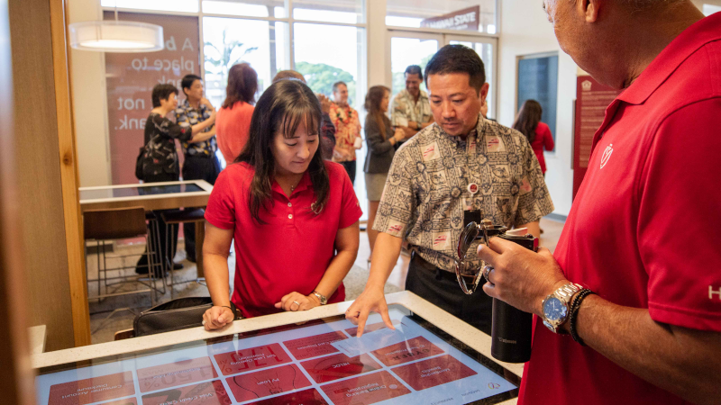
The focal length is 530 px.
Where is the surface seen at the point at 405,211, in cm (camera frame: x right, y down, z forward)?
(16, 3, 187)

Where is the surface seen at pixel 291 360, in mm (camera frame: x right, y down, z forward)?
(-162, 371, 1236)

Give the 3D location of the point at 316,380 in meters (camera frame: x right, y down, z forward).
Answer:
(-0.09, 0.39, 1.14)

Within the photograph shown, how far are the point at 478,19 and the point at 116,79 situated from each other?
206 inches

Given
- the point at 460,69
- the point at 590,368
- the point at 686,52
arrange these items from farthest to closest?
the point at 460,69 → the point at 590,368 → the point at 686,52

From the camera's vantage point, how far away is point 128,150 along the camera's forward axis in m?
6.26

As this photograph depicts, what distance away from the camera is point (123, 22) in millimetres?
4359

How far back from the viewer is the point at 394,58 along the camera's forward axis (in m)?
7.55

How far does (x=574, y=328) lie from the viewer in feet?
2.50

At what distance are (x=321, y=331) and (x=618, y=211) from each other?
904mm

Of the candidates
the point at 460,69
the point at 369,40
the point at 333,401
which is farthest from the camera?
the point at 369,40

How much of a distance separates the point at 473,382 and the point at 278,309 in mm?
817

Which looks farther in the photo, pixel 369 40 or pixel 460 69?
pixel 369 40

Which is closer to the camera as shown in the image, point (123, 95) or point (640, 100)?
point (640, 100)

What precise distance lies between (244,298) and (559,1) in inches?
54.2

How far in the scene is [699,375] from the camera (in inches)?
25.0

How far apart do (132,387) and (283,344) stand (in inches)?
14.2

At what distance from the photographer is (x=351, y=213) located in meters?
1.89

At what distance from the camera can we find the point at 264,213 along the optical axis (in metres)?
1.75

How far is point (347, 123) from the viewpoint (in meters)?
5.89

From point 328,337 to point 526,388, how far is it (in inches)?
22.5

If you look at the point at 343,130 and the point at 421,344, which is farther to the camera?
the point at 343,130

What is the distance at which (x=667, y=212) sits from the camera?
625 mm
